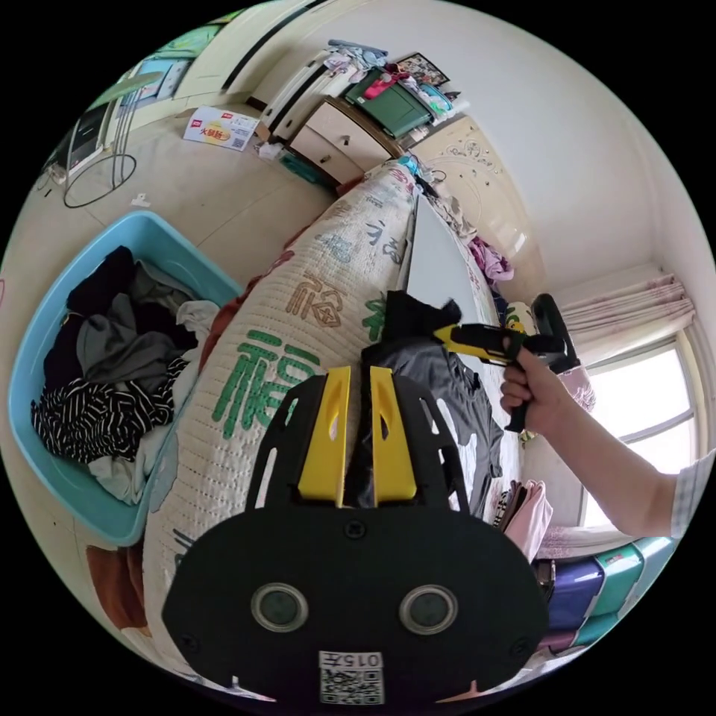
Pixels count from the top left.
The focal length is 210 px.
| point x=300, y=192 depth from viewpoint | 0.990m. |
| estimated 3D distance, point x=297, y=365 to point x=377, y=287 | 0.221m. |
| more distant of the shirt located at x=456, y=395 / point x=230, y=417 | The shirt located at x=456, y=395. |
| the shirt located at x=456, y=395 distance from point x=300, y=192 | 1.375m. |
